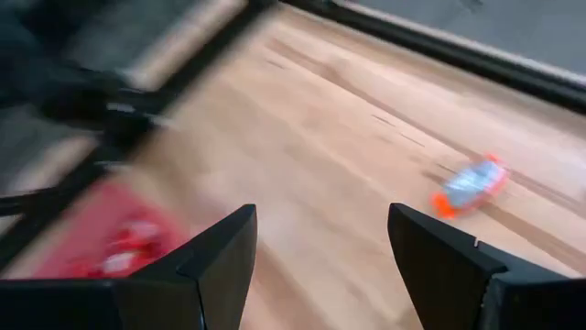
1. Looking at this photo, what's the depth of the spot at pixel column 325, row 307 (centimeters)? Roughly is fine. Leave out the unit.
30
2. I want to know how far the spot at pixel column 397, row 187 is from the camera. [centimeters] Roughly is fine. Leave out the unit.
33
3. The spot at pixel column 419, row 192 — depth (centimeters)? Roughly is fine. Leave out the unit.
32
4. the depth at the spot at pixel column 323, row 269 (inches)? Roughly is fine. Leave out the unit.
12
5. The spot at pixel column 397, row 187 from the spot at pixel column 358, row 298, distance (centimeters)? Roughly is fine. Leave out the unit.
12
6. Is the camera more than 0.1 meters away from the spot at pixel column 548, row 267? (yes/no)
yes
